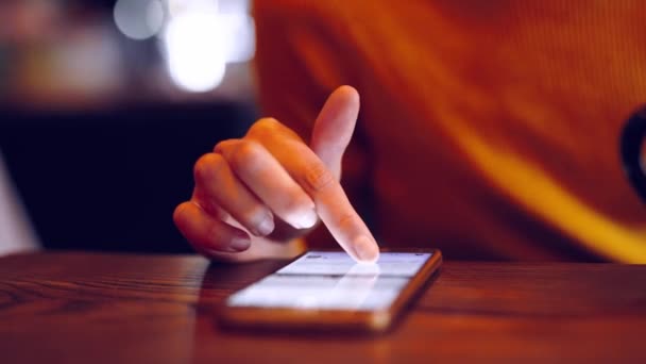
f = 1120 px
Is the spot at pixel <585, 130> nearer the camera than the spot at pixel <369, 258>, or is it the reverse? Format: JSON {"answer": "spot at pixel <369, 258>"}
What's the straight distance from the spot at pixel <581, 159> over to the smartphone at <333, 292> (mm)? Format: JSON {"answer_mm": 318}
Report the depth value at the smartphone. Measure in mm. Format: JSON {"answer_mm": 520}
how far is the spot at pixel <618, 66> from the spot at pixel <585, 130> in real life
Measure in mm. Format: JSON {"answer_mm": 49}
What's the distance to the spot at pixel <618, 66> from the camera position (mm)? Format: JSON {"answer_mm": 754}
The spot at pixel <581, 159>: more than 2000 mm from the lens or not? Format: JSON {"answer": false}
